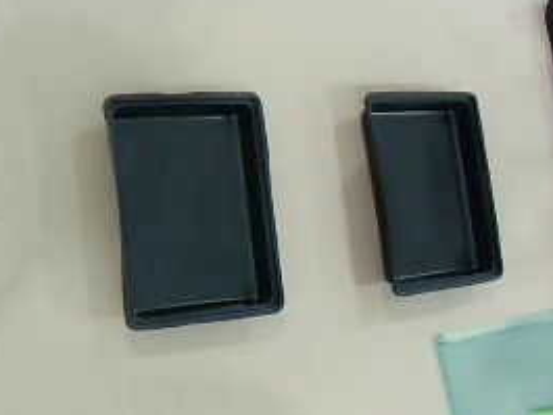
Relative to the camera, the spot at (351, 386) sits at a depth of 69.0 centimeters.
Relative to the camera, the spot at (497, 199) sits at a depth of 79.1 centimeters.
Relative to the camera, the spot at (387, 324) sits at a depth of 71.4 centimeters.
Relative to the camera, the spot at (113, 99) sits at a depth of 59.0 centimeters.
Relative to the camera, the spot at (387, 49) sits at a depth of 75.0 centimeters.
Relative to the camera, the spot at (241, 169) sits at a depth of 66.4 centimeters.
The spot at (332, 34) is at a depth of 72.4 centimeters.
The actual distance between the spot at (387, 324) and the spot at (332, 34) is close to 28.3 centimeters.
